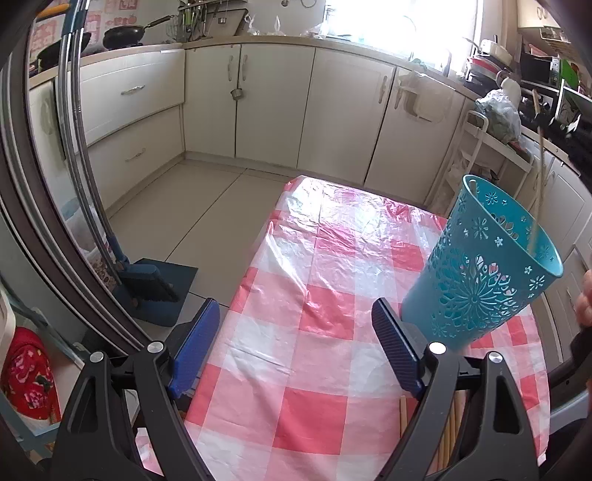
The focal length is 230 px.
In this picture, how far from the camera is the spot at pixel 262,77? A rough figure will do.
Approx. 89 centimeters
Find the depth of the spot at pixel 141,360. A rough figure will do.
Approx. 6 centimeters
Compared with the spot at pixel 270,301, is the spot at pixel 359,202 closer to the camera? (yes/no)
No
